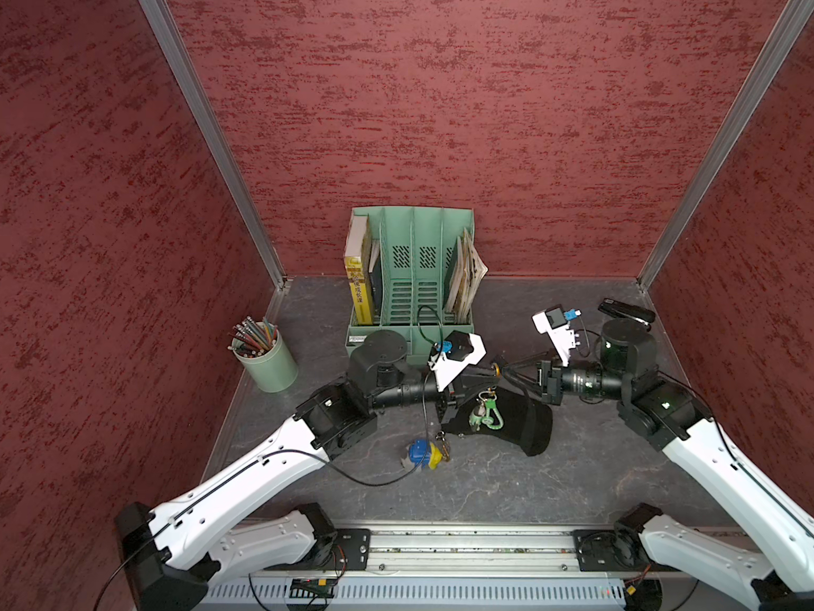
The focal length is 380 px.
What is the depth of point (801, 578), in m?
0.396
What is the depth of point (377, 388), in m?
0.497
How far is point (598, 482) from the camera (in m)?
0.846
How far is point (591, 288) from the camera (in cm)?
121.9
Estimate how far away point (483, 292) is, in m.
1.199
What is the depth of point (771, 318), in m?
0.794
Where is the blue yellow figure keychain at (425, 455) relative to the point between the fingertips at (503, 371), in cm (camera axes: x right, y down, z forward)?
-14.3, 20.9, 17.6
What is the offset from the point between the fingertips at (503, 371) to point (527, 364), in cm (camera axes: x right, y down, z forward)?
3.4, -1.6, -3.2
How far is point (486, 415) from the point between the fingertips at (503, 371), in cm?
8.6
